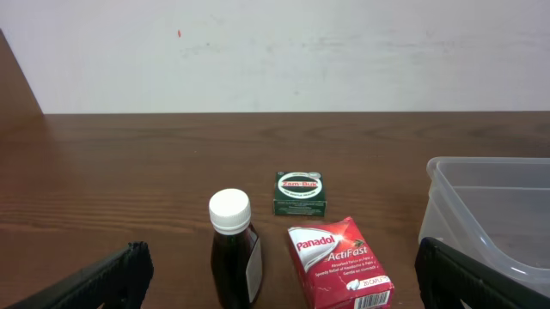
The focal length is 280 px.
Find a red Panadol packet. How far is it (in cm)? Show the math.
Pixel: (346, 282)
Opposite edges: (299, 274), (377, 261)
Span in the image = √((377 − 299)² + (274 − 261)²) = 79 px
Physical span ≈ 6.9 cm
Depth = focal length × physical span / span in the image = 280 × 6.9 / 79 = 24.5 cm
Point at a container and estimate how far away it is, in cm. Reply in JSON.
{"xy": [487, 211], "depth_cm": 27.8}
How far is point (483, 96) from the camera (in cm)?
58.0
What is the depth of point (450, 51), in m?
0.535
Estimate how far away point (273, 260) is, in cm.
29.0
